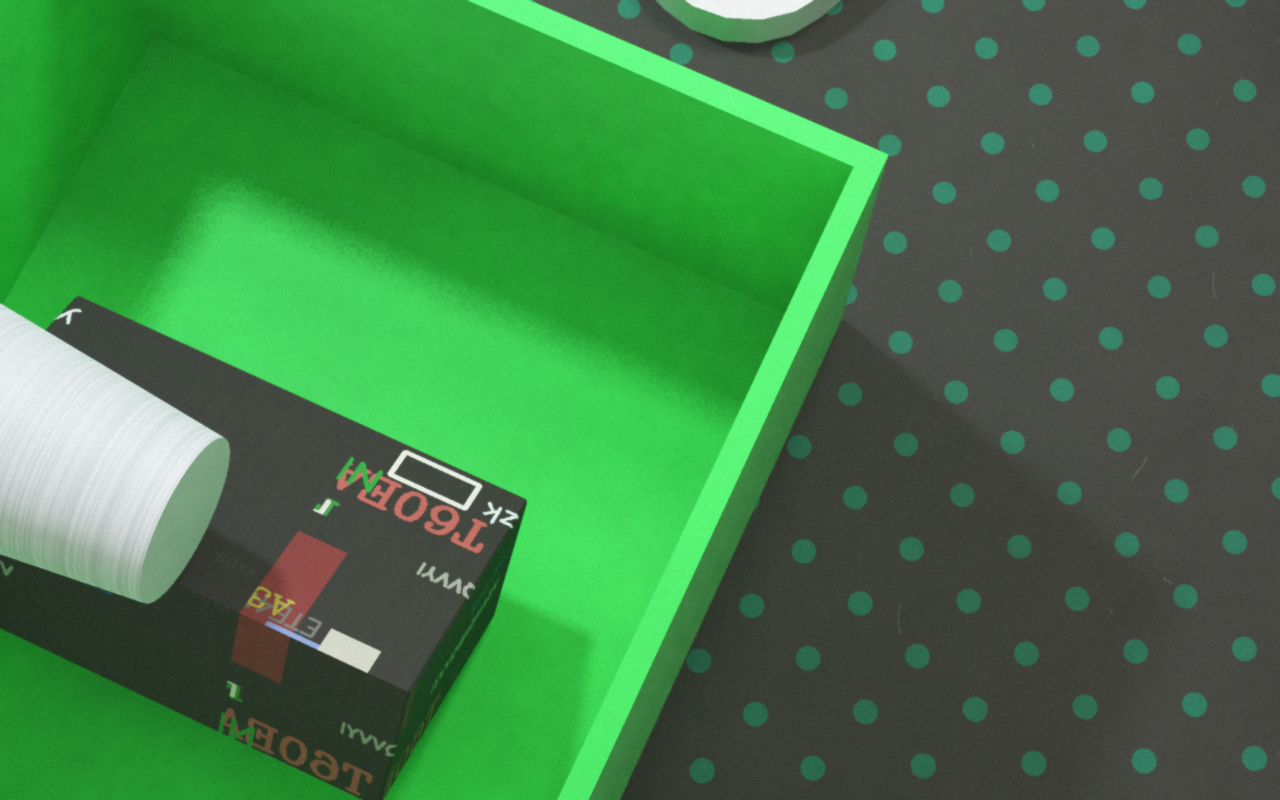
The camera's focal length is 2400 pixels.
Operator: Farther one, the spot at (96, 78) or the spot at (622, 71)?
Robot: Farther: the spot at (96, 78)
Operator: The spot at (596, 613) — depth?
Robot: 88.2 cm.
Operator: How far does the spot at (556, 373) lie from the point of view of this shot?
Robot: Around 90.7 cm.
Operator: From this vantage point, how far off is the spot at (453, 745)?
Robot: Approximately 86.9 cm.
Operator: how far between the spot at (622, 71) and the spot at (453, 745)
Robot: Looks like 26.0 cm.
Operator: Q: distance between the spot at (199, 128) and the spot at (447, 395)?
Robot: roughly 14.6 cm
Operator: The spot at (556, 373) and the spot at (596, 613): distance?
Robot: Close to 9.3 cm.
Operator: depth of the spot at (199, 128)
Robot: 93.3 cm or so.
